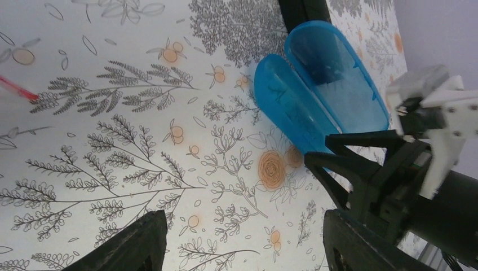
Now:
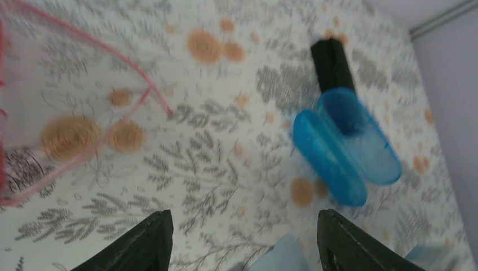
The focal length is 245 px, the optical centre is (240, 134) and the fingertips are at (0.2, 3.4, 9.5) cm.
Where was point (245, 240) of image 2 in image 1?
[206, 255]
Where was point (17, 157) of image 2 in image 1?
out of view
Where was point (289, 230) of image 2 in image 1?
[262, 221]
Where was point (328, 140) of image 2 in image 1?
[300, 94]
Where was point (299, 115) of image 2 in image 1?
[261, 64]
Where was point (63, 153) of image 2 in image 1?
out of view
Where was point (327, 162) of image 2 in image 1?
[301, 124]
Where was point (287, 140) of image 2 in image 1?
[248, 103]
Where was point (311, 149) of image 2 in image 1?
[280, 109]
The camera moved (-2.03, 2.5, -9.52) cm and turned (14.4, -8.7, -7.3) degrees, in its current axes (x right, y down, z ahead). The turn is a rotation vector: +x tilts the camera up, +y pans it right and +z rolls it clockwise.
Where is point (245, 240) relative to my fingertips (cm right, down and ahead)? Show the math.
Same point in image 1: (206, 255)
Lens distortion: small
Corrected for the turn = (206, 255) rotated by (-14.4, 8.7, 7.3) degrees = (219, 337)
Shift in y = 337 - 240 = 97 px
Pixels from centre = 337 - 134 = 203 px
Depth = (focal length * move down - pixels from centre * move ahead) / shift = (245 * 2.5 - 203 * (-9.52)) / 97 = (612.5 - (-1932.56)) / 97 = 2545.06 / 97 = 26.2 cm
Right of the camera = (x - centre x) * depth / focal length = (245 - 240) * 26.2 / 245 = 0.5 cm
Down from the camera = (y - centre y) * depth / focal length = (240 - 134) * 26.2 / 245 = 11.3 cm
Offset = (right, down, depth) - fingertips = (0.5, 11.3, 26.2) - (0.2, 3.4, 9.5) = (0.3, 7.9, 16.7) cm
Would closing now pinch that exact spot? no
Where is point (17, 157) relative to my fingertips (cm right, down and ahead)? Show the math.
Same point in image 1: out of view, so can't triangulate
Depth ~ 17.8 cm
Right of the camera ~ -16.4 cm
Down from the camera ~ 1.7 cm
Offset = (right, down, depth) - fingertips = (-16.4, 1.7, 17.8) - (0.2, 3.4, 9.5) = (-16.6, -1.7, 8.3) cm
Would closing now pinch that exact spot? no
